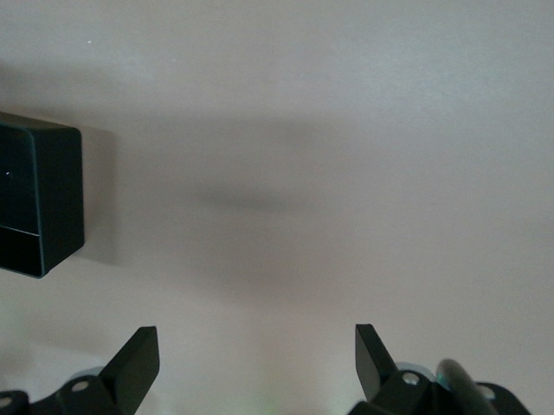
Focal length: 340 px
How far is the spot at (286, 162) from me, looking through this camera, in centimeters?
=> I'd estimate 50.4 cm.
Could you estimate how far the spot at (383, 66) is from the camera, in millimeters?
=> Looks like 439 mm.
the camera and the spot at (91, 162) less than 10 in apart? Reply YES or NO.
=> NO.
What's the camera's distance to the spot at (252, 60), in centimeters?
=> 46.9 cm from the camera.
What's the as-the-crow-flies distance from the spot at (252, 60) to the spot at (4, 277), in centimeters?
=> Looks like 68.0 cm.
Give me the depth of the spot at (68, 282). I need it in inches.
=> Roughly 26.1 in.
